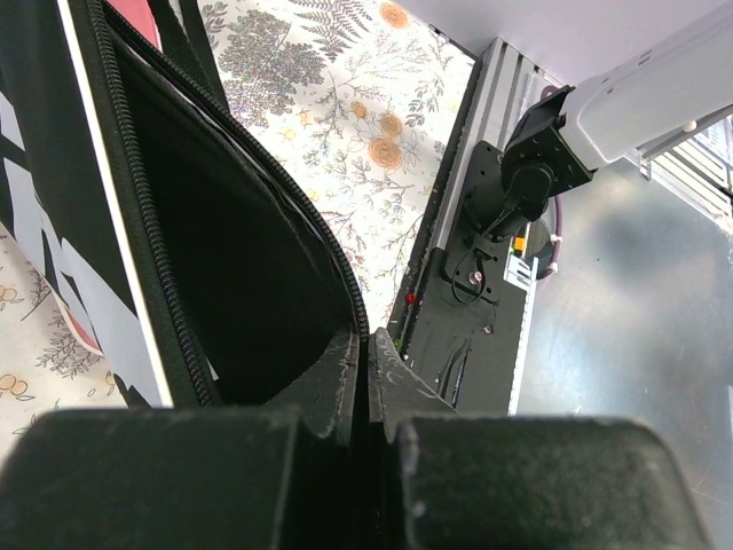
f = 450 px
The nearer to the camera, of the cover seen at x=229, y=229 and the toothed zipper seen at x=126, y=185, is the toothed zipper.
Measured point to point, the cover seen at x=229, y=229 and the point at x=559, y=151 are 30.9 cm apart.
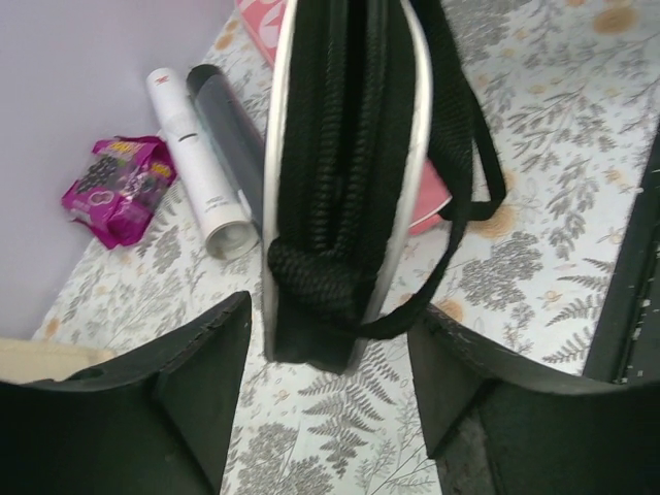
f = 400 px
The nearer to the camera, of the point at x=592, y=78 and the point at x=259, y=123, is the point at x=592, y=78.
Measured point to point, the point at x=194, y=125 and the point at x=26, y=44 are 24.5 cm apart.
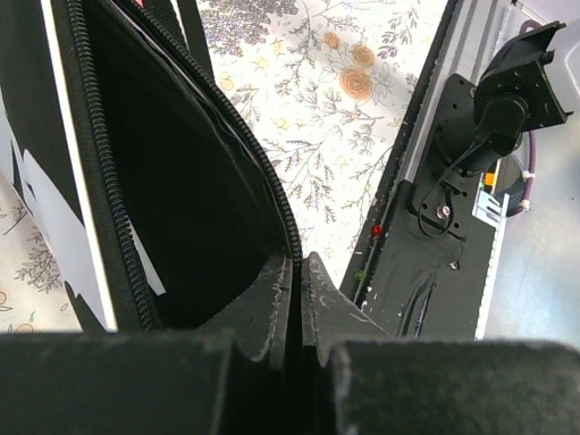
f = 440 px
The nearer to the camera, of the point at x=325, y=32 and the point at x=354, y=272, is the point at x=354, y=272.
Measured point to point, the point at x=391, y=172 and the point at x=433, y=105 are 10.7 cm apart.
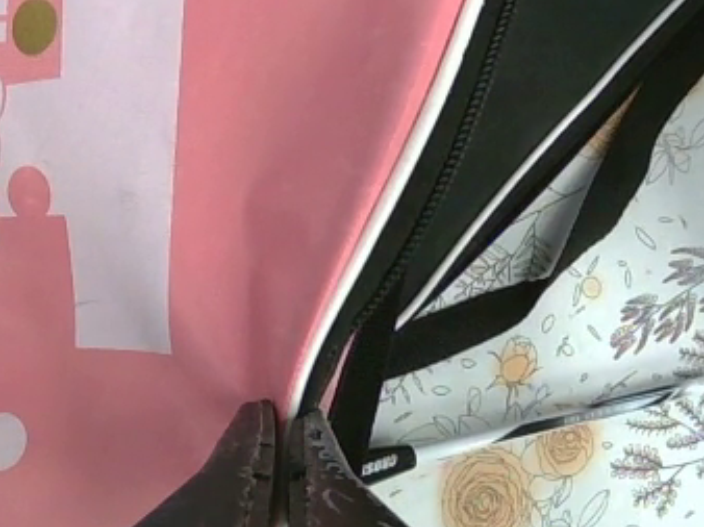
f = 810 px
The nearer to the camera, of the pink cover seen at x=38, y=126 and the point at x=311, y=450, is the point at x=311, y=450.
Measured point to point, the pink cover seen at x=38, y=126 and the point at x=19, y=257 are 2.9 cm apart.
